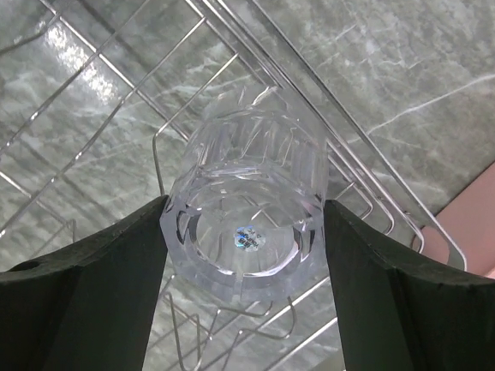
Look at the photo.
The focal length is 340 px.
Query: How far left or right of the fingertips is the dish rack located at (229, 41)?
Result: Left by 0.016 metres.
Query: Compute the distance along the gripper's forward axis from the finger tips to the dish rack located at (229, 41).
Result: 0.134 metres.
